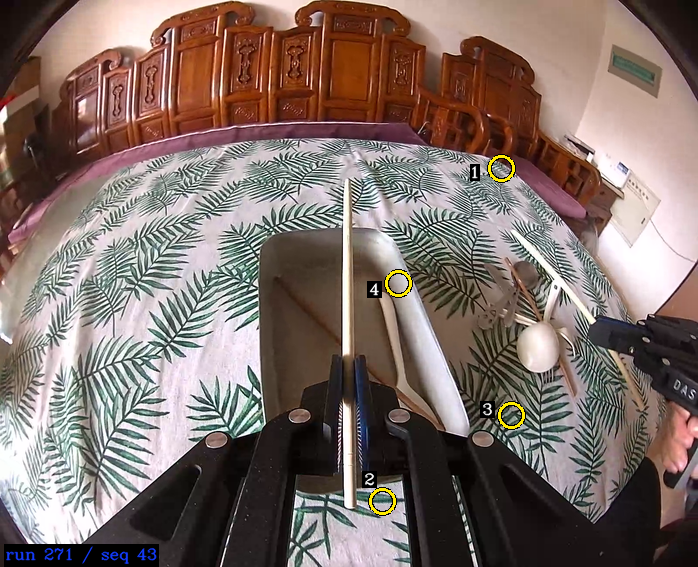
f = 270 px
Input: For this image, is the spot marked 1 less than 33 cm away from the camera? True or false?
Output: False.
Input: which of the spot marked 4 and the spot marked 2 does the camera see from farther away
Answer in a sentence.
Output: In this photo, of the spot marked 4 and the spot marked 2, the more distant one is the spot marked 4.
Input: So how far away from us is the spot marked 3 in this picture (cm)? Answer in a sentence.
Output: From the lens, the spot marked 3 is about 20 cm away.
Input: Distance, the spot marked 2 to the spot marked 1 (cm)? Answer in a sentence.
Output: The distance from the spot marked 2 to the spot marked 1 is 82 cm.
